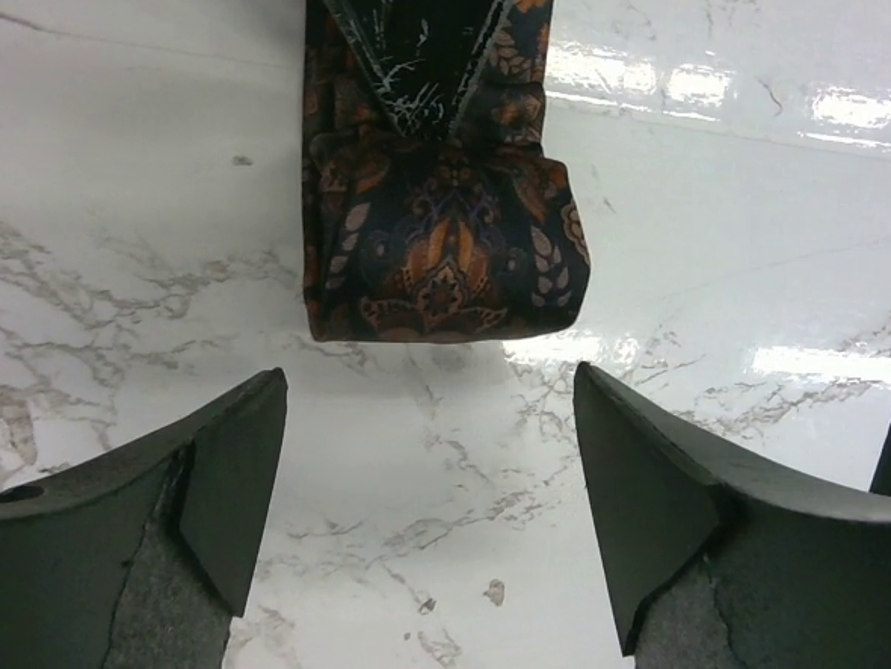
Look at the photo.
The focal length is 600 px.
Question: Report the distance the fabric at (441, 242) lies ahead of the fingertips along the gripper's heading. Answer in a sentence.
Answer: Along the tool axis, the fabric at (441, 242) sits beyond the tool tip by 0.8 cm.

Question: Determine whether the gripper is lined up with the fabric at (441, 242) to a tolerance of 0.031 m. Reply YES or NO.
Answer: NO.

